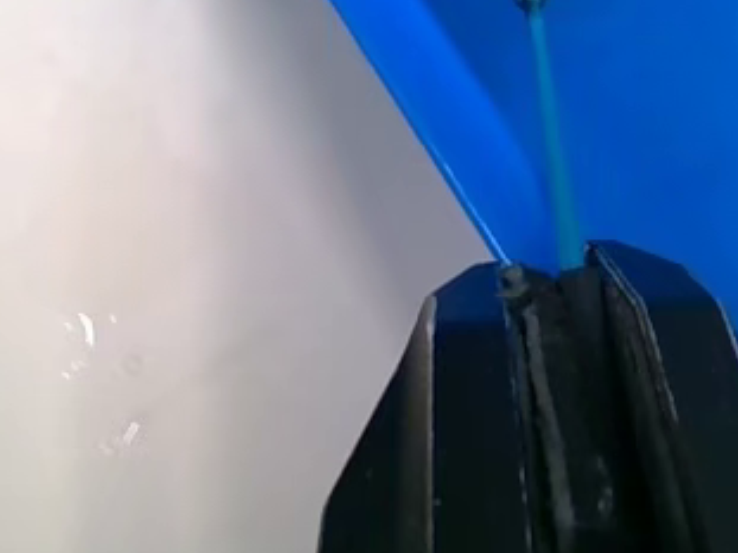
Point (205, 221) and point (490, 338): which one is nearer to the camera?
point (490, 338)

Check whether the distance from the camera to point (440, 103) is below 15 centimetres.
yes

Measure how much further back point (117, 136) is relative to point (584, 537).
16.4 centimetres

